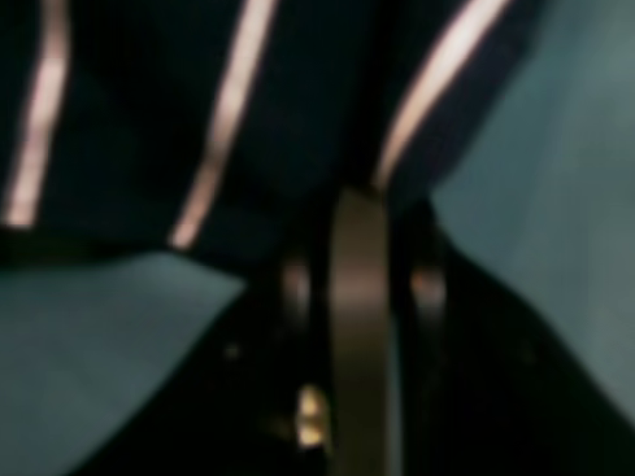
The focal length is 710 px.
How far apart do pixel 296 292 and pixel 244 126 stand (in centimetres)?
4.0

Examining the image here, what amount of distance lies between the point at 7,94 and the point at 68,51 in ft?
0.05

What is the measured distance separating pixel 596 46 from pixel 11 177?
0.11m

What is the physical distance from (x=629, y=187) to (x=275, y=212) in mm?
62

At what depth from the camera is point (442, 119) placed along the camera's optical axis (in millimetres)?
114

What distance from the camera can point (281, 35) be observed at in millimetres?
121

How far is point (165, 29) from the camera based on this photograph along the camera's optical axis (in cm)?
12.4

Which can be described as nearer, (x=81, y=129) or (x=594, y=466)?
(x=594, y=466)

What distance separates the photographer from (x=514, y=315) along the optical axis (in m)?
0.09

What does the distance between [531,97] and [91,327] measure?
0.303 feet

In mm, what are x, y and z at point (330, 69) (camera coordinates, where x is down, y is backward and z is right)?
(-28, -120, 3)

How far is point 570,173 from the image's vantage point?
0.408 ft

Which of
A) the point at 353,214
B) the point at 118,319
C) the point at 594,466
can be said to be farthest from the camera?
the point at 118,319

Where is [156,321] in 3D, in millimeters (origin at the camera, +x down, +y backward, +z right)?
(15, -133, -29)

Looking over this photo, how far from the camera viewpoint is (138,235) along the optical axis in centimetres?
12.6

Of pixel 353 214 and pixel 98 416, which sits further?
pixel 98 416

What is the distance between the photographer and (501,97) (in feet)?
0.42

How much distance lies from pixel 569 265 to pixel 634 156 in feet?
0.07

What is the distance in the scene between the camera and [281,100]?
0.12 metres

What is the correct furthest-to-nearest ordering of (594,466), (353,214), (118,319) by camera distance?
(118,319) → (353,214) → (594,466)

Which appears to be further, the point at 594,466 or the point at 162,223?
the point at 162,223

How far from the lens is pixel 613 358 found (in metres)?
0.12

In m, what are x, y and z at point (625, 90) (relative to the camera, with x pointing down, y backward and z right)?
(-0.026, -0.123, 0.055)
